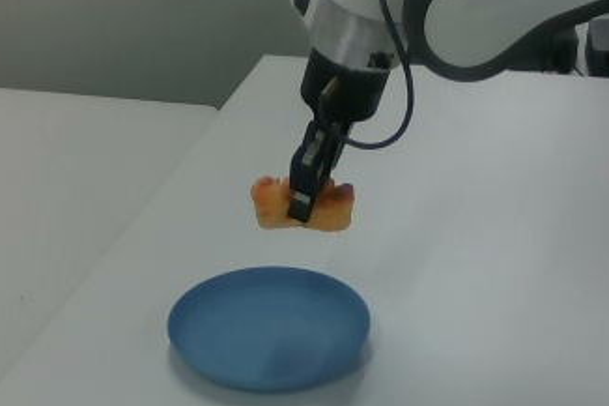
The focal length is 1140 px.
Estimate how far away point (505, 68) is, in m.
0.89
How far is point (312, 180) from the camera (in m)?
1.07
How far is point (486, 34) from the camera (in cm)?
85.7
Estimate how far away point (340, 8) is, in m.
0.97
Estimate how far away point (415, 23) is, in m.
0.88
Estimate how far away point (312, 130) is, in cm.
105.2
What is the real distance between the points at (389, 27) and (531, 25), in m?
0.15
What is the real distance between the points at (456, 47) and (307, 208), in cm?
29.3
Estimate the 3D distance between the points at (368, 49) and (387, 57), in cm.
2.1
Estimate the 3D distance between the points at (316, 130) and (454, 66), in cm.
19.5
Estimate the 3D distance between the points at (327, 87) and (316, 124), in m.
0.04
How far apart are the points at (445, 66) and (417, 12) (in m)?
0.05
